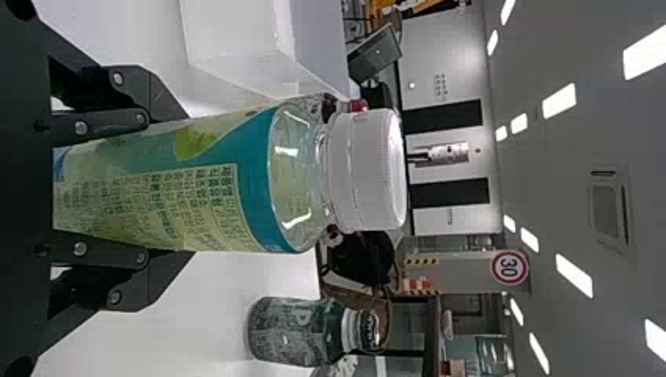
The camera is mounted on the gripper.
Q1. How far is the bottle at [195, 184] from where the picture was taken? Answer in inches.
A1. 4.2 in

Q2. What's the depth of the point at [475, 16] in this frame? Answer in inches.
A2. 253.1 in

Q3. Which is at less depth: the point at [195, 16] or the point at [137, 333]?
A3. the point at [137, 333]

Q4. Distance, the point at [456, 57] to the bottle at [195, 184]? Answer in inches.
A4. 288.7 in

Q5. Depth reading at the point at [325, 69]? Answer in inches.
A5. 20.1 in

Q6. From the camera, how far is the point at [456, 57]? Answer in inches.
A6. 259.1 in

